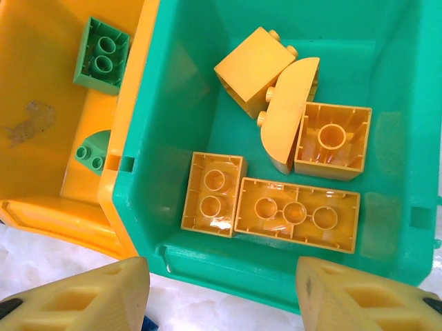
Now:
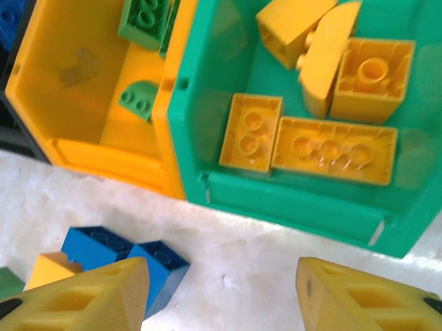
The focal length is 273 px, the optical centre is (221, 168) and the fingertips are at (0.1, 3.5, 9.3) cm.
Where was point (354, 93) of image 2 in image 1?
[314, 162]
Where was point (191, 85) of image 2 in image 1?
[137, 165]
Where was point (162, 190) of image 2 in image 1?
[121, 256]
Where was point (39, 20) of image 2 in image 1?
out of view
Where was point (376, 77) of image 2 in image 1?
[335, 144]
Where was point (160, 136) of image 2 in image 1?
[109, 215]
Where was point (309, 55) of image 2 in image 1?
[269, 115]
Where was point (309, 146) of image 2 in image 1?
[273, 208]
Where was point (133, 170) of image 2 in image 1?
[89, 236]
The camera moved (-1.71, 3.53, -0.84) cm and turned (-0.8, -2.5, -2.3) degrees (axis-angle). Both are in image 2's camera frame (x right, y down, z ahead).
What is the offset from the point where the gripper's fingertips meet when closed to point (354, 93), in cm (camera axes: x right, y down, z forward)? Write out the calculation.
Match in image 1: (314, 162)
Lens distortion: small
Without the rotation = (314, 162) rotated by (0.8, 2.5, 2.3) degrees = (328, 162)
Disparity in y = 162 - 93 = 69 px
Pixels from centre = 162 - 168 = -6 px
Depth = (focal length × move down - pixels from centre × move ahead) / disparity = (273 × 3.53 - (-6) × (-0.84)) / 69 = (963.69 - 5.04) / 69 = 958.65 / 69 = 13.9 cm
Right of the camera ≈ 6.9 cm
Down from the camera ≈ -3.9 cm
From the fingertips = (right, down, depth) - fingertips = (6.9, -3.9, 13.9) - (0.1, 3.5, 9.3) = (6.8, -7.4, 4.6) cm
Between the fingers? no
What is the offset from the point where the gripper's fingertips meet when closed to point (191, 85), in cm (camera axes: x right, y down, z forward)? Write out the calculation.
Match in image 1: (137, 165)
Lens distortion: small
Without the rotation = (137, 165) rotated by (0.8, 2.5, 2.3) degrees = (150, 158)
Disparity in y = 158 - 85 = 73 px
Pixels from centre = 158 - 168 = -10 px
Depth = (focal length × move down - pixels from centre × move ahead) / disparity = (273 × 3.53 - (-10) × (-0.84)) / 73 = (963.69 - 8.4) / 73 = 955.29 / 73 = 13.1 cm
Right of the camera = (x - centre x) × depth / focal length = (191 - 221) × 13.1 / 273 = -1.4 cm
Down from the camera = (y - centre y) × depth / focal length = (85 - 168) × 13.1 / 273 = -4.0 cm
From the fingertips = (right, down, depth) - fingertips = (-1.4, -4.0, 13.1) - (0.1, 3.5, 9.3) = (-1.5, -7.5, 3.8) cm
Between the fingers? no
